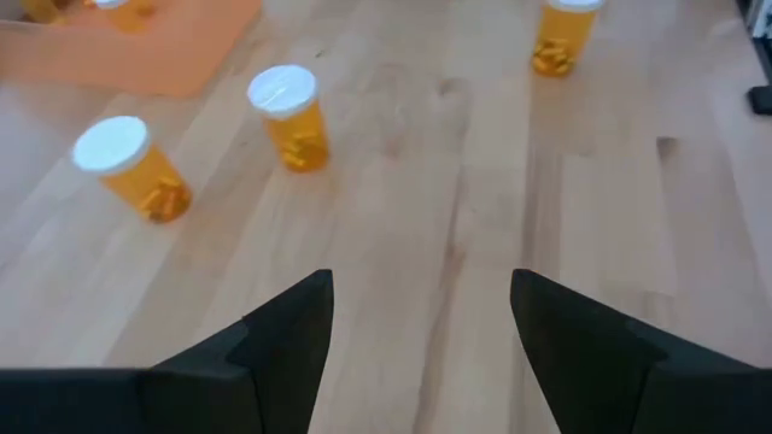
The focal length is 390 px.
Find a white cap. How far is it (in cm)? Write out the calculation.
Position in the image: (282, 91)
Opposite edges: (253, 105), (313, 76)
Size in pixels = sqrt((313 - 253)^2 + (105 - 76)^2) = 67 px
Real size: about 4.3 cm
Distance = focal length * real size / size in pixels = 390 * 4.3 / 67 = 25.0 cm
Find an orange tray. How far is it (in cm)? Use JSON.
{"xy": [157, 62], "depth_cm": 32.3}
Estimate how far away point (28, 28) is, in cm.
31.9
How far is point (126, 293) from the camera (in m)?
0.254
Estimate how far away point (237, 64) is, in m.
0.376
